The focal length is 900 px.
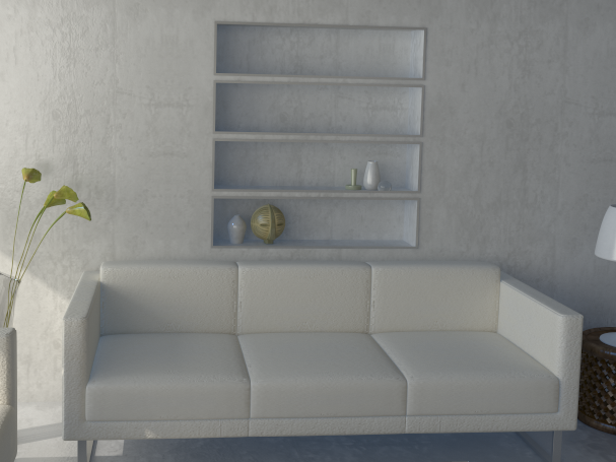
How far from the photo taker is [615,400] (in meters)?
3.83

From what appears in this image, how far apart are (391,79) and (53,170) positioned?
152cm

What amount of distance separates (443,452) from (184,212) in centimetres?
146

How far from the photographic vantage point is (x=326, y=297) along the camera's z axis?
3821mm

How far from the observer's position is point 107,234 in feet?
12.7

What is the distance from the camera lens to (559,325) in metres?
3.38

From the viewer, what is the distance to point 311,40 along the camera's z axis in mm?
4091

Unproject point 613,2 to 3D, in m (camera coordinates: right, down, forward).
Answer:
(1.37, -1.03, 4.06)

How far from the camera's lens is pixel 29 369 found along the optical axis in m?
3.92

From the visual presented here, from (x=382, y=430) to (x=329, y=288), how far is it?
2.33 feet

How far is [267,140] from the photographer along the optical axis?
12.8ft

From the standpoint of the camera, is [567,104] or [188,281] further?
[567,104]

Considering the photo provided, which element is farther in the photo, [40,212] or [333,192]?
[333,192]

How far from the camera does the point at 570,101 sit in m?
4.11

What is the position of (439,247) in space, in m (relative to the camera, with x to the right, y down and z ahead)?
(0.60, 0.07, 4.12)

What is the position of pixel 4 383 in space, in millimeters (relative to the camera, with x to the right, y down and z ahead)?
(-975, 489, 2878)

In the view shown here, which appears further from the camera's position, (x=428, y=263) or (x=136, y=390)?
(x=428, y=263)

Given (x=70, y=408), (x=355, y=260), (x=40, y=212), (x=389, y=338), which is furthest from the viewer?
(x=355, y=260)

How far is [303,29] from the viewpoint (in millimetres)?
4078

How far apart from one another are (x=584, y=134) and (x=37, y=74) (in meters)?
2.45

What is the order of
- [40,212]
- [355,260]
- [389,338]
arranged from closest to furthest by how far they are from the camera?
[40,212] → [389,338] → [355,260]

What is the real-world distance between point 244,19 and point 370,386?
64.5 inches

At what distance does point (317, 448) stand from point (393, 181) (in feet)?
4.37
